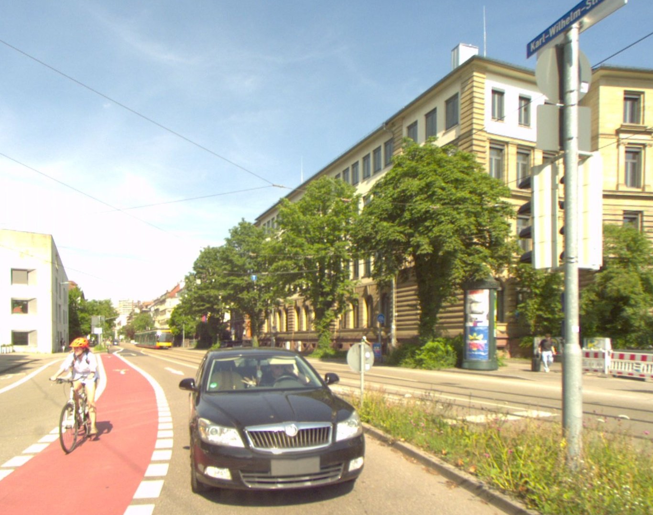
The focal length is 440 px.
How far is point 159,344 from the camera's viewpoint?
61.1 meters

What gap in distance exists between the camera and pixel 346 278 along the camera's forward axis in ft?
132

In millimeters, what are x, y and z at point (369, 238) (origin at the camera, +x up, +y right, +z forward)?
(846, 2079, 24988)

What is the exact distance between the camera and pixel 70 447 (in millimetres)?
5085

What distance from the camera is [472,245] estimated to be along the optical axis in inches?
1009

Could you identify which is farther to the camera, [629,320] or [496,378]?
[629,320]

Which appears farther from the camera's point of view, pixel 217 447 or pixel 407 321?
pixel 407 321

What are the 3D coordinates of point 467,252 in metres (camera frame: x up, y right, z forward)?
(0.05, 6.71, 23.84)

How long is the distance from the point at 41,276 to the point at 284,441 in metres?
52.0

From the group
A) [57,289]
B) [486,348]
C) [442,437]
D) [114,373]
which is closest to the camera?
[442,437]

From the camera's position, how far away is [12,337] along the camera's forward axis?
138 ft

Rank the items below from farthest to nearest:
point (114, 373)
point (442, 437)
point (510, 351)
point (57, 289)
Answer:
point (57, 289) > point (510, 351) > point (114, 373) > point (442, 437)

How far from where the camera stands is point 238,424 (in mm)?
3859

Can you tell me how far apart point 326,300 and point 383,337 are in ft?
22.5

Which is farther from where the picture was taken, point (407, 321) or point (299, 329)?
point (299, 329)

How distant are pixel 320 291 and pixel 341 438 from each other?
32447 mm

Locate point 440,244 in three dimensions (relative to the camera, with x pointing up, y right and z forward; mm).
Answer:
(466, 5308, 23469)

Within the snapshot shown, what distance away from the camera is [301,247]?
34226mm

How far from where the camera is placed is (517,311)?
3018cm

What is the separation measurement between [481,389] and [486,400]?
119 inches

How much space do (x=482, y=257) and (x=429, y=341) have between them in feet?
17.8

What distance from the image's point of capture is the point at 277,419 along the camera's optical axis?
3.94m

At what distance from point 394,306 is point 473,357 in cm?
1359
